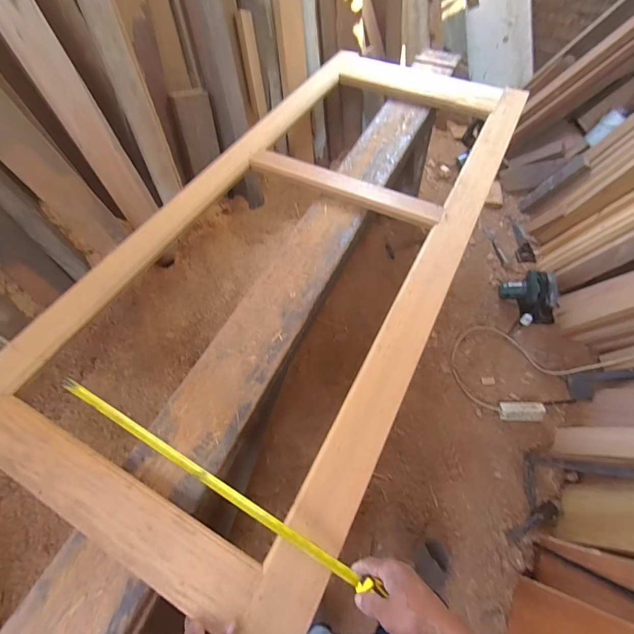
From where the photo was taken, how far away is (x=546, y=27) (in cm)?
190.3

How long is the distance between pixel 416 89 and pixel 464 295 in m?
0.90

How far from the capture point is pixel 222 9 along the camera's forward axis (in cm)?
121.2

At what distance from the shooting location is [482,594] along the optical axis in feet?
3.69

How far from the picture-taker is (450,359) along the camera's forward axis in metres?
1.52

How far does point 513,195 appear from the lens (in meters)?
2.00

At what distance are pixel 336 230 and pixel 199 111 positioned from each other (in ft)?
2.16

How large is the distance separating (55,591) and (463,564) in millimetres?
1148

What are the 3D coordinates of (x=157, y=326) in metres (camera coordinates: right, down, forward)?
(-0.556, 0.033, 1.226)

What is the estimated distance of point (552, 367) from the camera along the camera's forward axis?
5.037ft

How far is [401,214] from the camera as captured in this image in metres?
1.06

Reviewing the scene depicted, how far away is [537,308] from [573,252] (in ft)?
1.06

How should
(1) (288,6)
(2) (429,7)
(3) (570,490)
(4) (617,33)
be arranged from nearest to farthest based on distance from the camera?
(3) (570,490) < (1) (288,6) < (4) (617,33) < (2) (429,7)

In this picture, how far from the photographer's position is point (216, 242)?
1320 mm

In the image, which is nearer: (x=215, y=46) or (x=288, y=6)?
(x=215, y=46)

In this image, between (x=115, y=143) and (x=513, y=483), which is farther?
(x=513, y=483)

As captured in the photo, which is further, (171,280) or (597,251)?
(597,251)

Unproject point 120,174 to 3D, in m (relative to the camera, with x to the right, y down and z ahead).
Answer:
(-0.624, -0.454, 1.116)

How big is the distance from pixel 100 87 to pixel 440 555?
1.79 metres

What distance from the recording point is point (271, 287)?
930 millimetres

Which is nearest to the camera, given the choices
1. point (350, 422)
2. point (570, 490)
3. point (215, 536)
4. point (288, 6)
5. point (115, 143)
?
point (215, 536)

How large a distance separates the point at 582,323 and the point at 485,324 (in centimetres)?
37.5

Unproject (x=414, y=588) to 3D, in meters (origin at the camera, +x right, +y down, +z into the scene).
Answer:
(0.131, 0.363, 0.470)
